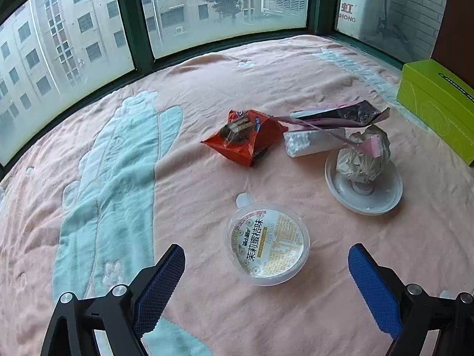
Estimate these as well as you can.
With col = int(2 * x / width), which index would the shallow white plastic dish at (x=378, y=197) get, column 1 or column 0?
Column 1.
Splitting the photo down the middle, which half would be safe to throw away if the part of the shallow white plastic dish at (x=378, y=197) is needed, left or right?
Left.
